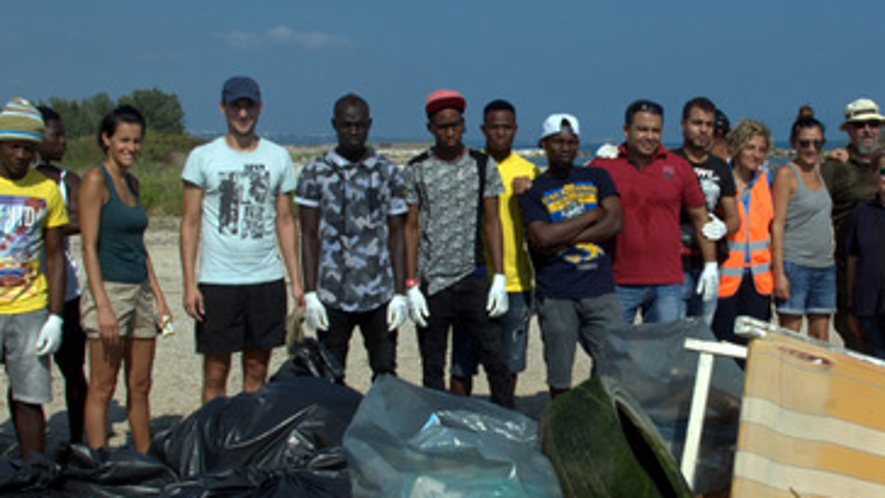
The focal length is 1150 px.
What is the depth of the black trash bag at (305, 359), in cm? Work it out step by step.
Edges: (273, 375), (345, 383)
Actual size ≈ 29.7 cm
Size in the image = √((345 − 273)² + (383 − 375)²) = 72 px
Depth = focal length × actual size / size in the image = 1150 × 29.7 / 72 = 474.4 cm
